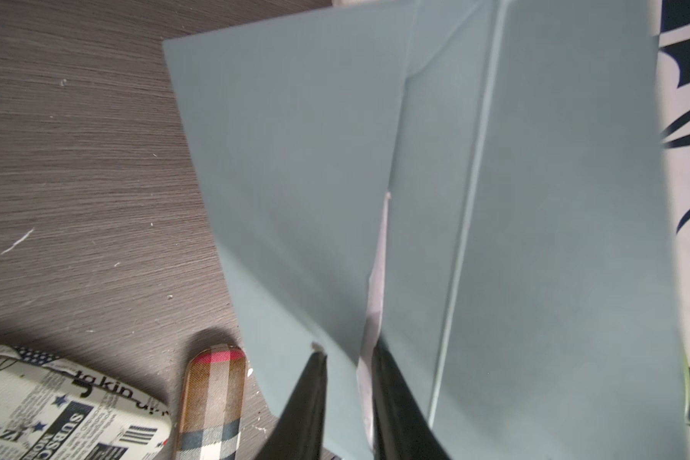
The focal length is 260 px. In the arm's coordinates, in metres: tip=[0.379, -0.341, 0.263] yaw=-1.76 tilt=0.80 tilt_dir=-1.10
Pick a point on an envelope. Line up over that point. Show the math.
Envelope: pixel (483, 107)
Spot straight below the gripper: (208, 268)
Gap right in the picture ≈ -0.007 m (measured parallel to the ground, though from here the point appears right of the landing spot)
Gap up in the picture ≈ 0.072 m
Picture right, in the arm's axes = (cos(yaw), sin(yaw)) = (cos(-1.76), sin(-1.76)) = (-0.188, -0.982)
Picture up, in the arm's axes = (-sin(yaw), cos(yaw)) = (0.982, -0.188)
Move = gap right × picture right + gap up × picture up = -0.007 × (-0.188, -0.982) + 0.072 × (0.982, -0.188) = (0.072, -0.007) m
Target = tip + move = (0.379, -0.341) + (0.072, -0.007) = (0.451, -0.348) m
Distance to move = √(0.072² + (-0.007)²) = 0.072 m
Lined up before moving (within 0.02 m)? 0.072 ≥ 0.02, so no
